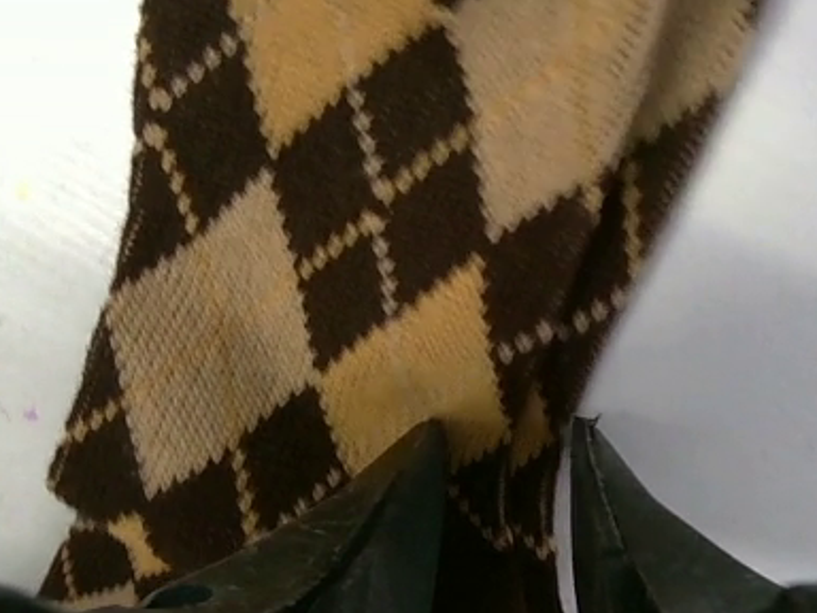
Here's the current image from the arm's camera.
The side-to-side move that centers the gripper on the tan-diamond argyle sock at (439, 58) is 0.8 cm to the left.
Along where the gripper points, the separation between its tips and the tan-diamond argyle sock at (439, 58) is 2.5 cm.
